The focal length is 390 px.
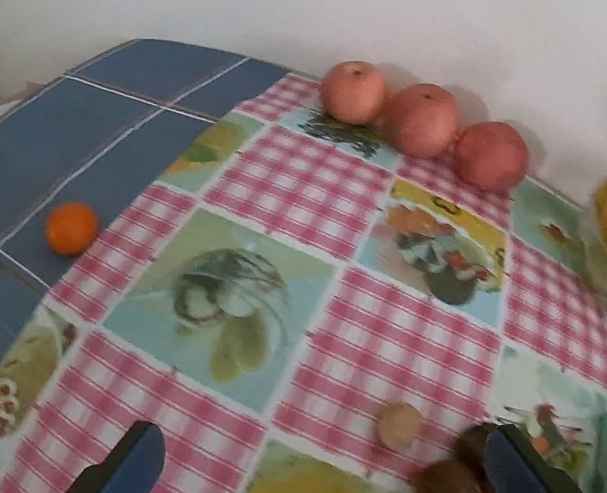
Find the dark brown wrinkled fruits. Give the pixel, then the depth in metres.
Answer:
(450,491), 0.154 metres

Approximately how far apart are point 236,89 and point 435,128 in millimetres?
222

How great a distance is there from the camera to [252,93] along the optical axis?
0.412 metres

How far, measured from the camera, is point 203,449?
179 mm

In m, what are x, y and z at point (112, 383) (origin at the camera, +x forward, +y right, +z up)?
(0.192, -0.111, -0.074)

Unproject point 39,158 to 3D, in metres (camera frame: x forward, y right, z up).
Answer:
(0.308, -0.256, 0.097)

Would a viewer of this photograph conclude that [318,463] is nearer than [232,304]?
Yes

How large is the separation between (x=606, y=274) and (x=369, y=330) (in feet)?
0.770

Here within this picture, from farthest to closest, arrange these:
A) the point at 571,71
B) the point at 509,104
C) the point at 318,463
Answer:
1. the point at 509,104
2. the point at 571,71
3. the point at 318,463

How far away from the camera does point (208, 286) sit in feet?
0.800

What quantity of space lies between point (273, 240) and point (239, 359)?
9.3 centimetres

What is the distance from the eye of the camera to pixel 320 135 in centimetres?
36.7

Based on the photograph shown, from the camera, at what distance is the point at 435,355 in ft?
0.770

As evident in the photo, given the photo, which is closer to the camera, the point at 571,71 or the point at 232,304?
the point at 232,304

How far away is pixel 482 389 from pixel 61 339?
27.5cm

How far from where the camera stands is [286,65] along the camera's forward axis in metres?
0.471

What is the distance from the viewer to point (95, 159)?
0.313 m

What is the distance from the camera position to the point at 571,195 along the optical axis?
1.312ft

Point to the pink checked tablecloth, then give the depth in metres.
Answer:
(378, 346), 0.234 metres
